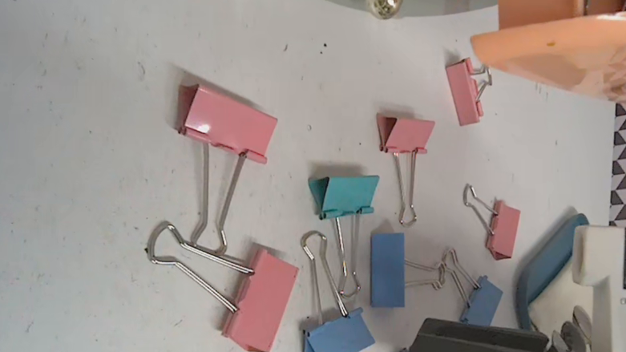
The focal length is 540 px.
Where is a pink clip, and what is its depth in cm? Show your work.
Position in the image: (222, 120)
Opposite edges: (186, 107), (270, 139)
Span in pixels = √((270 − 186)² + (139 − 107)²) = 90 px
Physical span ≈ 5.1 cm
Depth = focal length × physical span ÷ span in pixels = 540 × 5.1 ÷ 90 = 30.6 cm
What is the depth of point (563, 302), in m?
0.659
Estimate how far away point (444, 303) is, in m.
0.487
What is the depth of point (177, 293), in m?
0.286
